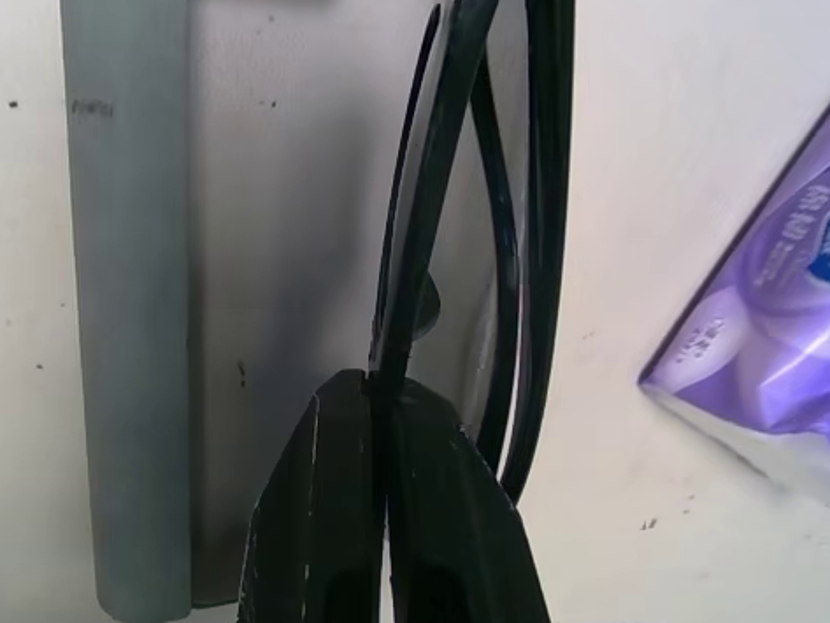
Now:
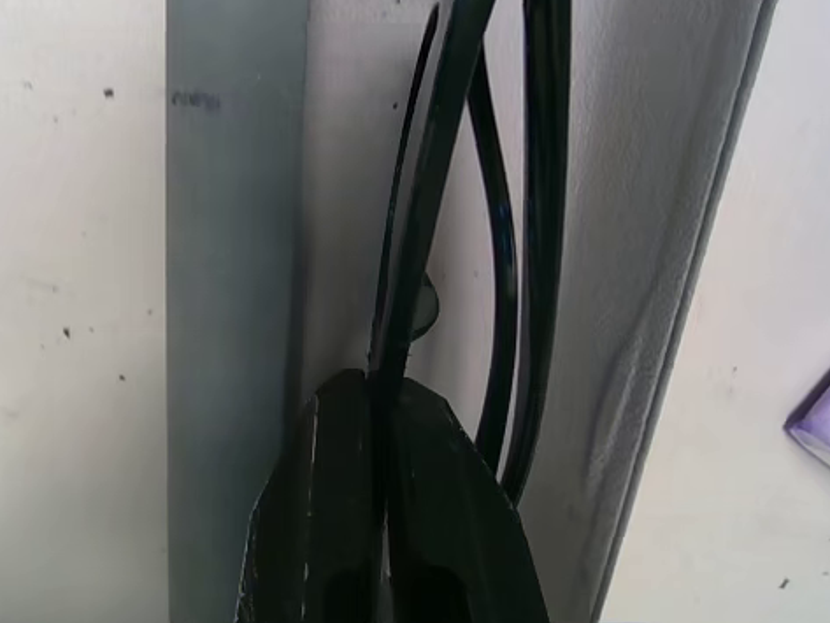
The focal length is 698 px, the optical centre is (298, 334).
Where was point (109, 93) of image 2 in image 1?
[14, 105]
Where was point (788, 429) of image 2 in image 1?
[641, 384]
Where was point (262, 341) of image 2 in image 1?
[166, 320]
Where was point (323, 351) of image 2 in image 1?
[226, 333]
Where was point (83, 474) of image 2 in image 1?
[7, 461]
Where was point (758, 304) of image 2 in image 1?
[605, 276]
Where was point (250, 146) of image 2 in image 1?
[143, 147]
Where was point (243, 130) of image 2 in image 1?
[136, 133]
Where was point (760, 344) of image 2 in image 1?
[610, 311]
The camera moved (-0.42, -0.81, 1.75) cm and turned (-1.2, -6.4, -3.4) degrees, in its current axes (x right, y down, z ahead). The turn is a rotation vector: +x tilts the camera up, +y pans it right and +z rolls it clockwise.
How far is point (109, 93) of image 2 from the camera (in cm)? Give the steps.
In image 1: (14, 105)
Lens distortion: small
Corrected for the turn = (14, 105) rotated by (1.2, 6.4, 3.4) degrees = (113, 84)
Shift in y = 84 - 93 = -9 px, too small to triangulate
Estimated depth ≈ 12.9 cm
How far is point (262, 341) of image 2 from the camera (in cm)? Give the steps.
In image 1: (166, 320)
Lens distortion: small
Corrected for the turn = (166, 320) rotated by (1.2, 6.4, 3.4) degrees = (247, 300)
Shift in y = 300 - 341 = -41 px
Pixels from centre = 300 - 334 = -34 px
Depth = (focal length · move down - pixels from centre · move ahead) / shift = (698 · (-0.81) - (-34) · 1.75) / (-41) = (-565.38 - (-59.5)) / (-41) = -505.88 / (-41) = 12.3 cm
